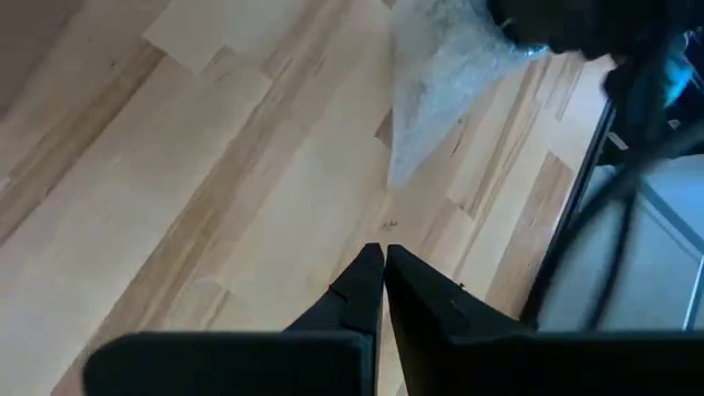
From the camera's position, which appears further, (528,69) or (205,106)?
(528,69)

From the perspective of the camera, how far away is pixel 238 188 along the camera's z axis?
0.855ft

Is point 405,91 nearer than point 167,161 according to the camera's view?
No

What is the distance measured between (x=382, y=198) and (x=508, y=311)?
0.176 meters

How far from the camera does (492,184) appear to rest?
35.0 cm

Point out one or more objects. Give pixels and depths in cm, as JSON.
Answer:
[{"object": "wrap", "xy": [435, 100], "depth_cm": 32.4}]

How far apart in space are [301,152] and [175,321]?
15.0cm

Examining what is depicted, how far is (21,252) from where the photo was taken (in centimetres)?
21.2

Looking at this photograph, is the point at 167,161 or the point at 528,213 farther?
the point at 528,213

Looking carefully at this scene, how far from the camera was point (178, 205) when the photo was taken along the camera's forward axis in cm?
24.5

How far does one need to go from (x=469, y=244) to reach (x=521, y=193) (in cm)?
8.6

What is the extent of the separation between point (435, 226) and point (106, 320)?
0.257 metres

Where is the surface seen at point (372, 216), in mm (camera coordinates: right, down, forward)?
(15, 13, 300)

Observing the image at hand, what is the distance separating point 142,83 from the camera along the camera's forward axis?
241 millimetres

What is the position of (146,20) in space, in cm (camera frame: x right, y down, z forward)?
(-14.4, -12.5, 24.4)

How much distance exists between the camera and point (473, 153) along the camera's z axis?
0.343 metres

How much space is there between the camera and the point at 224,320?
252 millimetres

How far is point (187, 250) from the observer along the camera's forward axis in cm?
24.6
